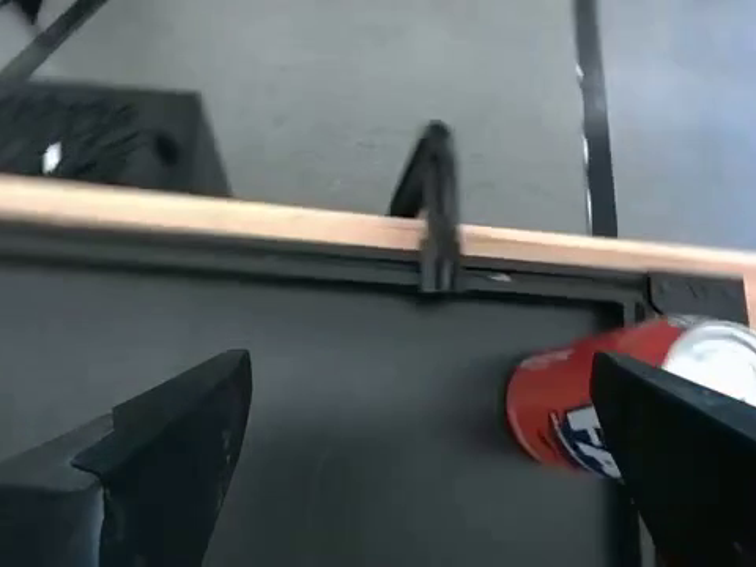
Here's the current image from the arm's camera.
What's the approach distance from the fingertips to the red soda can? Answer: The red soda can: 2.3 inches.
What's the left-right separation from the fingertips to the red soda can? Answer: 4.1 inches to the right, roughly.
